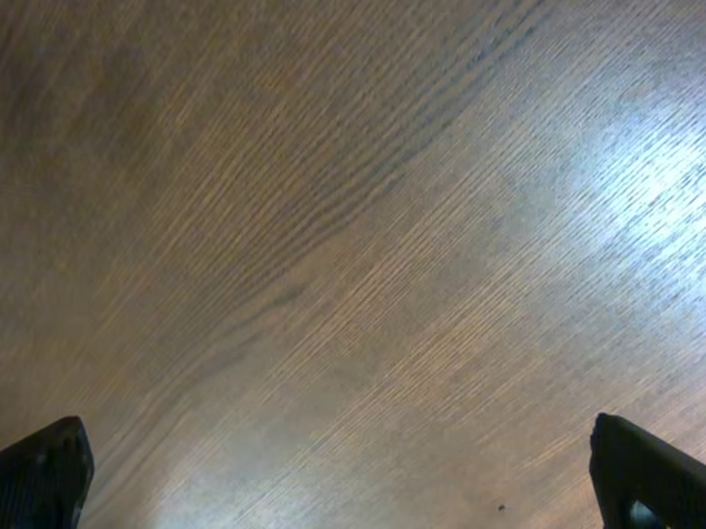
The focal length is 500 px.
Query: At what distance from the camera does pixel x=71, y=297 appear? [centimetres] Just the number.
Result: 25.8
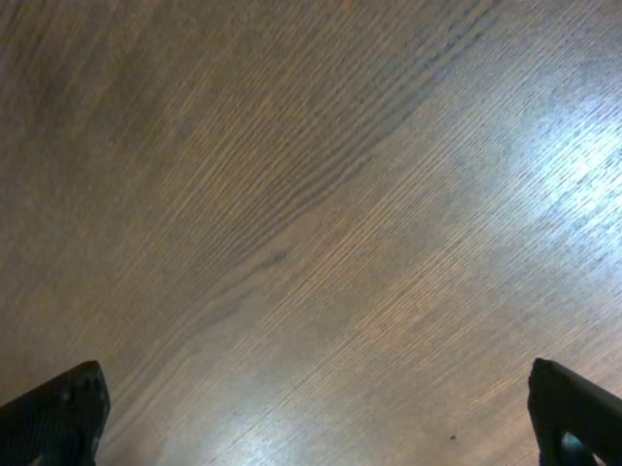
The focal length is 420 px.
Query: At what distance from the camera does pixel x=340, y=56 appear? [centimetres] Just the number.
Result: 21.4
